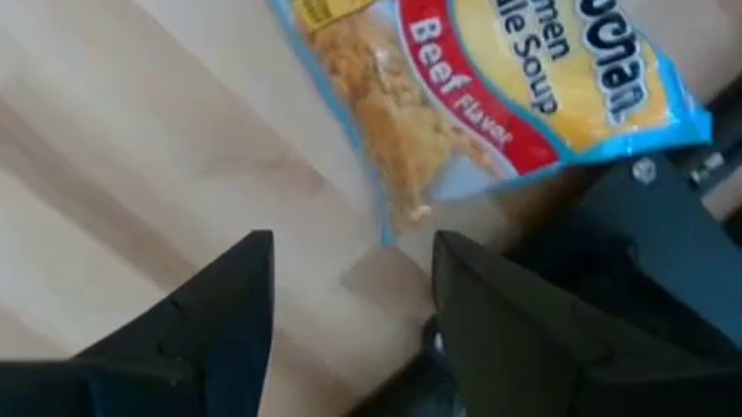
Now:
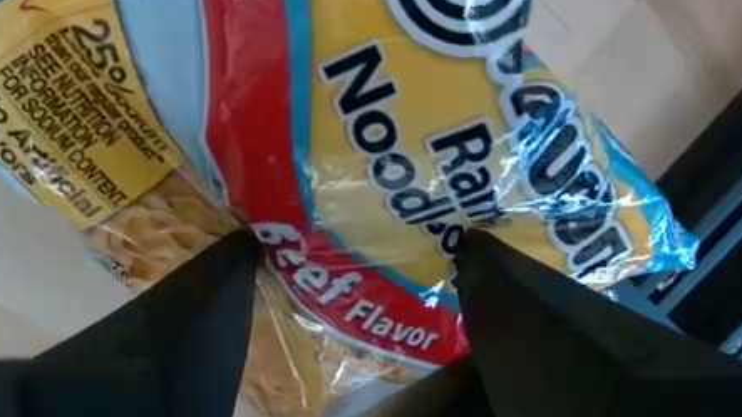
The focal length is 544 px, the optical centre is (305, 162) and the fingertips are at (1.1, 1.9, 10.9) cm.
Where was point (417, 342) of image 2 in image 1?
[498, 135]
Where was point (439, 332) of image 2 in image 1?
[514, 134]
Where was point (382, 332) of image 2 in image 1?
[476, 119]
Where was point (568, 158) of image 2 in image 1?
out of view
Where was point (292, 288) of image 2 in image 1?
[426, 79]
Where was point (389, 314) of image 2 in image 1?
[482, 107]
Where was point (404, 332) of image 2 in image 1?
[489, 124]
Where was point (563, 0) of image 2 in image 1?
out of view
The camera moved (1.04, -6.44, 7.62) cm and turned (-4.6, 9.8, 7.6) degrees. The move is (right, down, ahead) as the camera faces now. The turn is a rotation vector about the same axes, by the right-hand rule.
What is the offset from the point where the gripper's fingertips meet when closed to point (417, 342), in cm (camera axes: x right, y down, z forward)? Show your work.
Match in image 1: (498, 135)
Lens distortion: small
With the camera's turn undone = (498, 135) rotated by (4.6, -9.8, -7.6) degrees = (392, 75)
Shift in y = 75 - 342 = -267 px
Pixels from centre = 75 - 162 = -87 px
Depth = (focal length * move down - pixels from centre * move ahead) / shift = (544 * (-6.44) - (-87) * 7.62) / (-267) = (-3503.36 - (-662.94)) / (-267) = -2840.42 / (-267) = 10.6 cm
Right of the camera = (x - centre x) * depth / focal length = (417 - 305) * 10.6 / 544 = 2.2 cm
Down from the camera = (y - centre y) * depth / focal length = (342 - 162) * 10.6 / 544 = 3.5 cm
Offset = (right, down, depth) - fingertips = (2.2, 3.5, 10.6) - (1.1, 1.9, 10.9) = (1.1, 1.6, -0.3) cm
Between the fingers? maybe
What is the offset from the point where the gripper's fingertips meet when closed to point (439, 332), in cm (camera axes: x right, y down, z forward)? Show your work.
Match in image 1: (514, 134)
Lens distortion: small
With the camera's turn undone = (514, 134) rotated by (4.6, -9.8, -7.6) degrees = (406, 72)
Shift in y = 72 - 332 = -260 px
Pixels from centre = 72 - 162 = -90 px
Depth = (focal length * move down - pixels from centre * move ahead) / shift = (544 * (-6.44) - (-90) * 7.62) / (-260) = (-3503.36 - (-685.8)) / (-260) = -2817.56 / (-260) = 10.8 cm
Right of the camera = (x - centre x) * depth / focal length = (439 - 305) * 10.8 / 544 = 2.7 cm
Down from the camera = (y - centre y) * depth / focal length = (332 - 162) * 10.8 / 544 = 3.4 cm
Offset = (right, down, depth) - fingertips = (2.7, 3.4, 10.8) - (1.1, 1.9, 10.9) = (1.6, 1.5, -0.1) cm
Between the fingers? maybe
